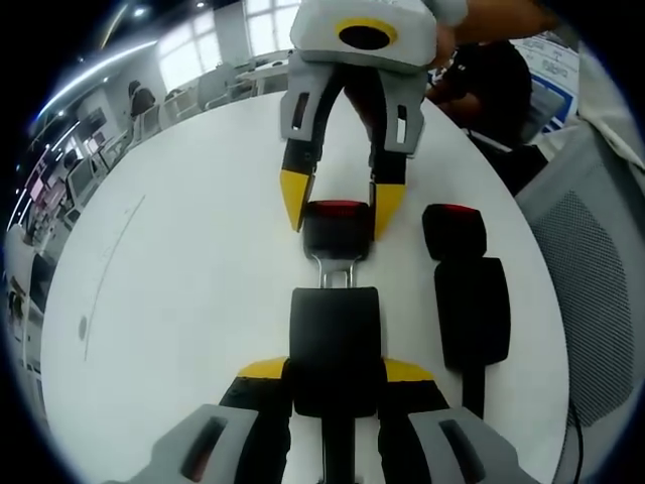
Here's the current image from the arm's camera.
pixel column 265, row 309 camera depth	15cm
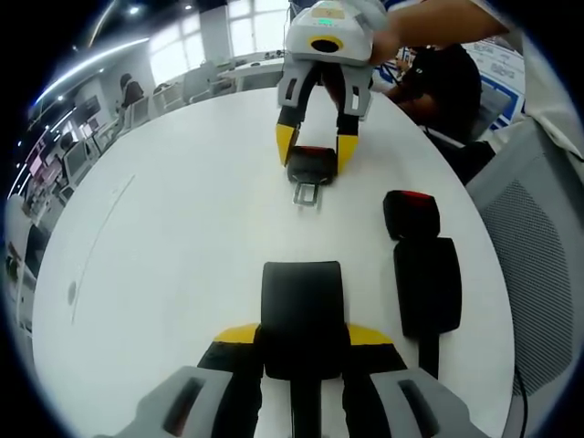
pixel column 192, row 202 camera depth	20cm
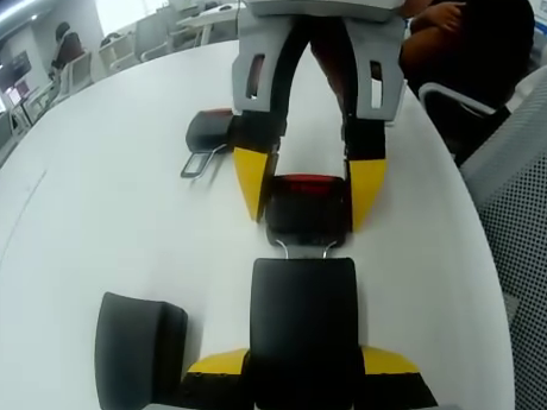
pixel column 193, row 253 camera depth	16cm
